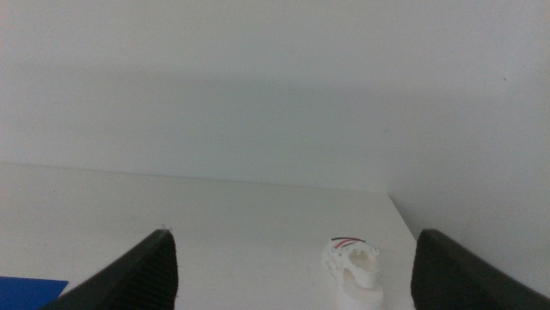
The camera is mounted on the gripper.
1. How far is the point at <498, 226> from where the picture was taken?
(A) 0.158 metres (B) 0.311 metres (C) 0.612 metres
(C) 0.612 metres
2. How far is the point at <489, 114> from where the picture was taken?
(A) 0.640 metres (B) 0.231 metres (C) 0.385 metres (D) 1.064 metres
(A) 0.640 metres
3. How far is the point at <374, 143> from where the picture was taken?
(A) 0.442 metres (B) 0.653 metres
(B) 0.653 metres
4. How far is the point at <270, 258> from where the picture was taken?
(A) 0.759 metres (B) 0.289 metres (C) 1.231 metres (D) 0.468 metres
(D) 0.468 metres
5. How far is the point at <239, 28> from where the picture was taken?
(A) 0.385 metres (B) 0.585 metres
(B) 0.585 metres
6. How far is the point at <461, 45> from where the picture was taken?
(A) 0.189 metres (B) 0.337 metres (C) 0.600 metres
(C) 0.600 metres
